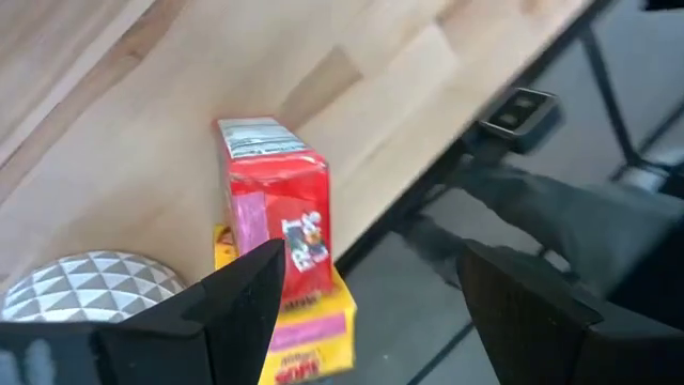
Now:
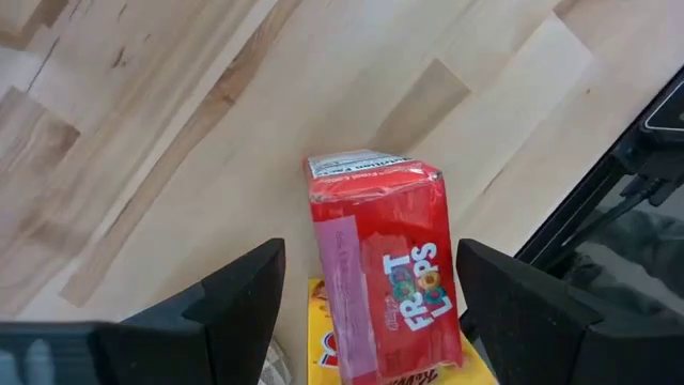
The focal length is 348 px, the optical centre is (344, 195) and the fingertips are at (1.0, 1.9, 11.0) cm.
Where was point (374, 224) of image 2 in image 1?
[276, 198]
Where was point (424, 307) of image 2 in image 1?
[309, 255]
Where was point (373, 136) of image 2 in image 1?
[277, 104]
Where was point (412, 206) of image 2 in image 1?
[304, 186]
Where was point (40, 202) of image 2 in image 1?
out of view
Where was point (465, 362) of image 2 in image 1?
[334, 290]
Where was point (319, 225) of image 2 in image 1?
[235, 197]
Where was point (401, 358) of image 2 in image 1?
[290, 288]
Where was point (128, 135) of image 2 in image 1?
[18, 75]
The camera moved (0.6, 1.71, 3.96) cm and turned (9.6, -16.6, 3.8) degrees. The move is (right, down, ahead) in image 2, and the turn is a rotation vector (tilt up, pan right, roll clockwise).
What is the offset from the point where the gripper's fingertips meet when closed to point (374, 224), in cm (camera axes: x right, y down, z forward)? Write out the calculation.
Match in image 1: (276, 198)
Lens distortion: small
Without the rotation = (276, 198) rotated by (-9.6, 16.6, -3.8) degrees = (380, 258)
Disparity in y = 258 - 224 = 34 px
Pixels from centre = 258 - 195 = 63 px
Depth = (focal length * move down - pixels from centre * move ahead) / disparity = (348 * 1.71 - 63 * 3.96) / 34 = (595.08 - 249.48) / 34 = 345.6 / 34 = 10.2 cm
Right of the camera = (x - centre x) * depth / focal length = (374 - 344) * 10.2 / 348 = 0.9 cm
Down from the camera = (y - centre y) * depth / focal length = (224 - 195) * 10.2 / 348 = 0.8 cm
Offset = (right, down, depth) - fingertips = (0.9, 0.8, 10.2) - (1.0, 1.9, 11.0) = (-0.1, -1.1, -0.8) cm
Between the fingers? maybe
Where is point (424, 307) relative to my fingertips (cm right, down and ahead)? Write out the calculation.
Match in image 1: (309, 255)
Lens distortion: small
Without the rotation = (309, 255) rotated by (-9.6, 16.6, -3.8) degrees = (418, 318)
Disparity in y = 318 - 307 = 11 px
Pixels from centre = 318 - 195 = 123 px
Depth = (focal length * move down - pixels from centre * move ahead) / disparity = (348 * 1.71 - 123 * 3.96) / 11 = (595.08 - 487.08) / 11 = 108 / 11 = 9.8 cm
Right of the camera = (x - centre x) * depth / focal length = (424 - 344) * 9.8 / 348 = 2.3 cm
Down from the camera = (y - centre y) * depth / focal length = (307 - 195) * 9.8 / 348 = 3.2 cm
Offset = (right, down, depth) - fingertips = (2.3, 3.2, 9.8) - (1.0, 1.9, 11.0) = (1.3, 1.3, -1.2) cm
Between the fingers? yes
